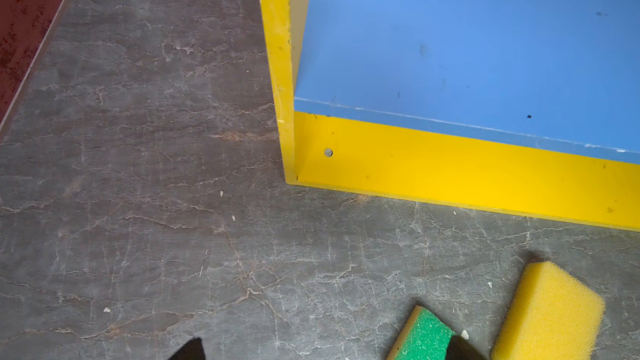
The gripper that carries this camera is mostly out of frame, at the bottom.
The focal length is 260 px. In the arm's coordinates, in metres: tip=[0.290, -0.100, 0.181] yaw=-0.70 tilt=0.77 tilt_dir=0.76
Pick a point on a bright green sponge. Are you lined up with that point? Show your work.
Bright green sponge: pixel (418, 358)
Where the gripper would land if lowered straight down: (307, 312)
Offset right in the image ≈ 0.101 m
Offset up in the image ≈ -0.036 m
Image right, in the arm's axes = (cos(yaw), sin(yaw)) = (cos(-0.70), sin(-0.70)) = (0.765, -0.644)
Image up, in the arm's axes = (-sin(yaw), cos(yaw)) = (0.644, 0.765)
Move = offset right · image right + offset up · image up = 0.101 · (0.765, -0.644) + (-0.036) · (0.644, 0.765) = (0.054, -0.093) m
Goal = tip + move = (0.290, -0.100) + (0.054, -0.093) = (0.344, -0.193) m
Distance to move = √(0.054² + (-0.093)²) = 0.108 m
Lined up (within 0.02 m)? 0.108 ≥ 0.02, so no
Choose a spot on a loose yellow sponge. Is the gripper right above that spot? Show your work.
Loose yellow sponge: pixel (545, 335)
Where the gripper would land if lowered straight down: (307, 312)
Offset right in the image ≈ 0.228 m
Offset up in the image ≈ -0.020 m
Image right, in the arm's axes = (cos(yaw), sin(yaw)) = (cos(-0.70), sin(-0.70)) = (0.765, -0.644)
Image up, in the arm's axes = (-sin(yaw), cos(yaw)) = (0.644, 0.765)
Move = offset right · image right + offset up · image up = 0.228 · (0.765, -0.644) + (-0.020) · (0.644, 0.765) = (0.162, -0.162) m
Goal = tip + move = (0.290, -0.100) + (0.162, -0.162) = (0.452, -0.262) m
Distance to move = √(0.162² + (-0.162)²) = 0.229 m
Lined up (within 0.02 m)? 0.229 ≥ 0.02, so no
